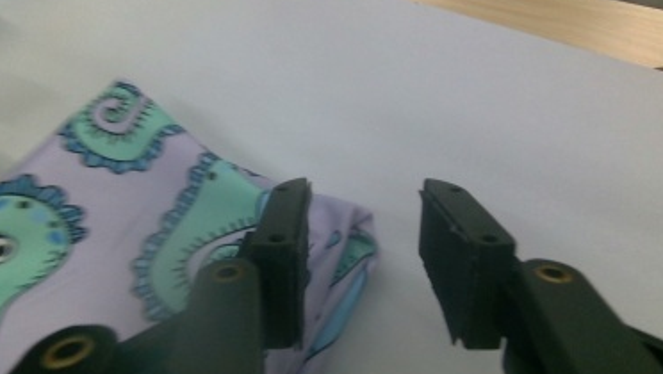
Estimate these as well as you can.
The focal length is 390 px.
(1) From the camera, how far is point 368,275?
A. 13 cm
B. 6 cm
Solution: A
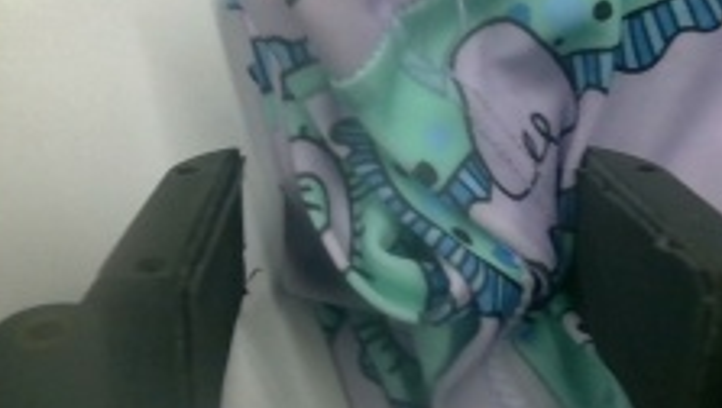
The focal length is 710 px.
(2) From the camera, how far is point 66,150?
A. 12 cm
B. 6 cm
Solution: A
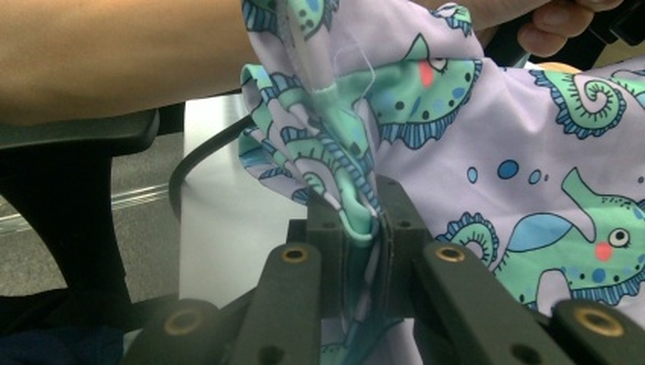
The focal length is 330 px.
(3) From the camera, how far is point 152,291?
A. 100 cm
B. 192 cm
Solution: A
